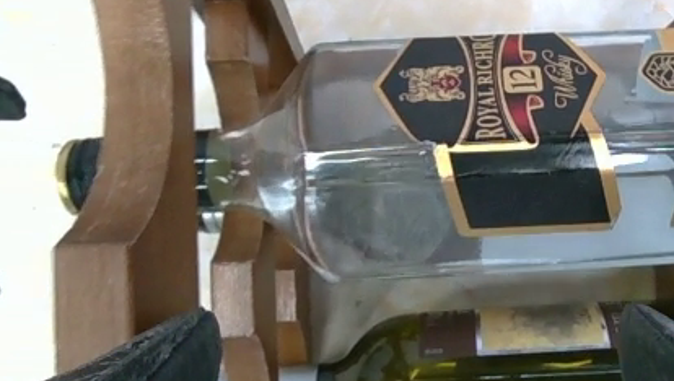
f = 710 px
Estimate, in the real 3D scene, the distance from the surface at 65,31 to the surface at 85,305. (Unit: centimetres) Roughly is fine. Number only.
33

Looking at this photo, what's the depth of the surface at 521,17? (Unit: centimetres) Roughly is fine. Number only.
40

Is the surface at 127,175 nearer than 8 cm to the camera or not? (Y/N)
N

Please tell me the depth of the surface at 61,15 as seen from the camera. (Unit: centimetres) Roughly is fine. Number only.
42

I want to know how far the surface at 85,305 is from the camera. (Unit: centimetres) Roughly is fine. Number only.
13

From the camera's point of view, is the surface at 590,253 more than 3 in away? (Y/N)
Y

